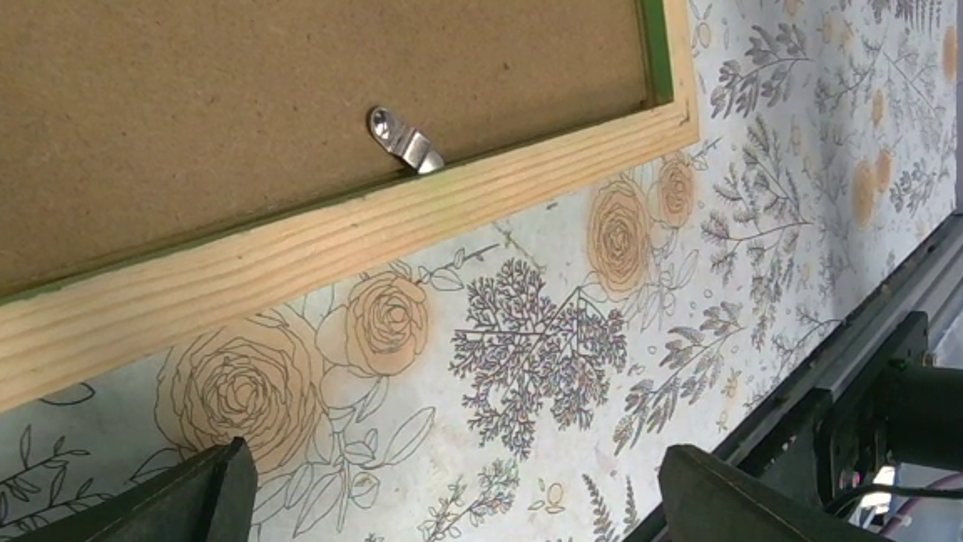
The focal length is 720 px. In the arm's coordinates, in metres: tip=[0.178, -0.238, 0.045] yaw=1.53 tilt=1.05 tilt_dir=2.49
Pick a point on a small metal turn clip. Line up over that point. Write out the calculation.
Small metal turn clip: pixel (407, 144)
Spot straight below the gripper: (352, 431)
Gap right in the picture ≈ 0.011 m
Gap up in the picture ≈ 0.069 m
Picture right, in the arm's axes = (cos(yaw), sin(yaw)) = (cos(1.53), sin(1.53)) = (0.041, 0.999)
Picture up, in the arm's axes = (-sin(yaw), cos(yaw)) = (-0.999, 0.041)
Move = gap right * picture right + gap up * picture up = 0.011 * (0.041, 0.999) + 0.069 * (-0.999, 0.041) = (-0.068, 0.014) m
Target = tip + move = (0.178, -0.238) + (-0.068, 0.014) = (0.110, -0.224) m
Length of the move = sqrt((-0.068)^2 + 0.014^2) = 0.069 m
Lined up before the move (within 0.02 m)? 0.069 >= 0.02, so no
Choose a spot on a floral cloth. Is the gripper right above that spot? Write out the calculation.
Floral cloth: pixel (460, 397)
Spot straight below the gripper: (352, 431)
Gap right in the picture ≈ 0.037 m
Gap up in the picture ≈ 0.006 m
Picture right, in the arm's axes = (cos(yaw), sin(yaw)) = (cos(1.53), sin(1.53)) = (0.041, 0.999)
Picture up, in the arm's axes = (-sin(yaw), cos(yaw)) = (-0.999, 0.041)
Move = gap right * picture right + gap up * picture up = 0.037 * (0.041, 0.999) + 0.006 * (-0.999, 0.041) = (-0.004, 0.037) m
Target = tip + move = (0.178, -0.238) + (-0.004, 0.037) = (0.174, -0.201) m
Length of the move = sqrt((-0.004)^2 + 0.037^2) = 0.037 m
Lined up (within 0.02 m)? 0.037 >= 0.02, so no
